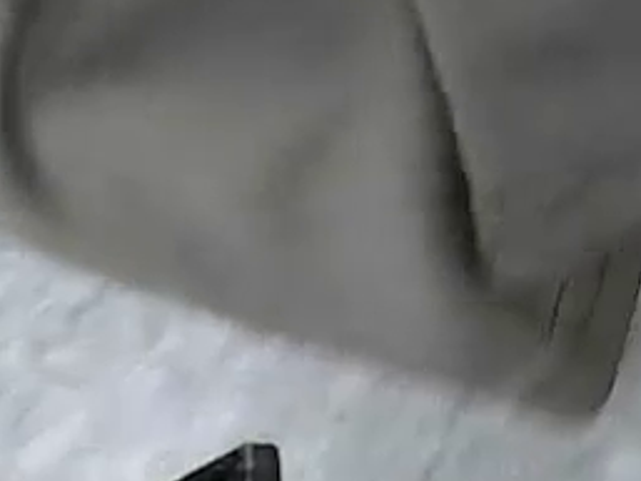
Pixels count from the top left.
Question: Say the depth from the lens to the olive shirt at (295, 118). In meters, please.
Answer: Approximately 0.202 meters

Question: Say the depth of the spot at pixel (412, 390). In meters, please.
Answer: Approximately 0.216 meters

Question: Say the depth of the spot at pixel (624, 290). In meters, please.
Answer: Approximately 0.209 meters

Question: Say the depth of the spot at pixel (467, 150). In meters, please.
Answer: Approximately 0.202 meters

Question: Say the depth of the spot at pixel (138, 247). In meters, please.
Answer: Approximately 0.208 meters

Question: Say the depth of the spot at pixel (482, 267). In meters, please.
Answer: Approximately 0.208 meters

